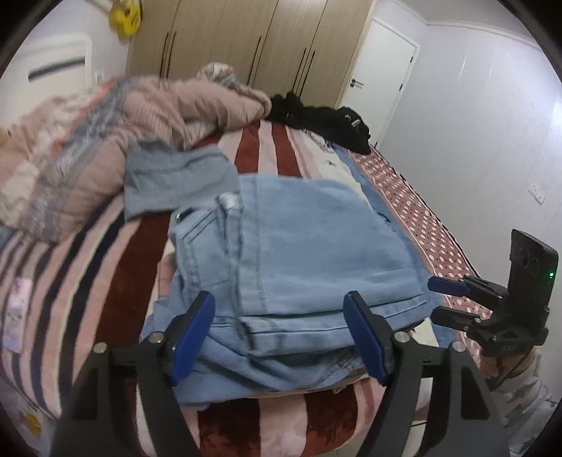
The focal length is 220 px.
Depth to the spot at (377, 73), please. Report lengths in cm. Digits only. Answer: 197.2
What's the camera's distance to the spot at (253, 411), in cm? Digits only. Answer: 19.3
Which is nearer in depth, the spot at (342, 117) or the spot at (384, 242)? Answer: spot at (384, 242)
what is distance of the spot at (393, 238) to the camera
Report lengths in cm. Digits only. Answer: 23.1
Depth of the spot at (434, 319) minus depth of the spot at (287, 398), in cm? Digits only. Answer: -6.3
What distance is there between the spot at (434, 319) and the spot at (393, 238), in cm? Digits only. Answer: 10.9
